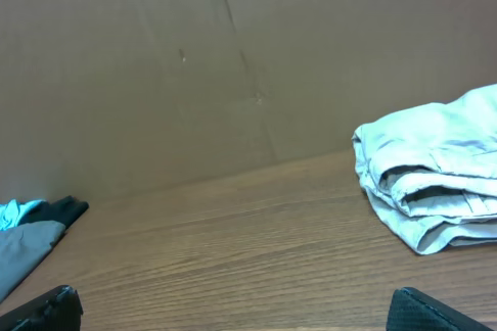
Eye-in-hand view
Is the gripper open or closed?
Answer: The gripper is open.
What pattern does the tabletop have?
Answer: The tabletop has a wood-grain pattern.
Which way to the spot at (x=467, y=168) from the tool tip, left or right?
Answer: Right.
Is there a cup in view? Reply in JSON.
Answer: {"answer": "no"}
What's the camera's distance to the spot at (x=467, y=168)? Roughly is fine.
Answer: About 37 centimetres.
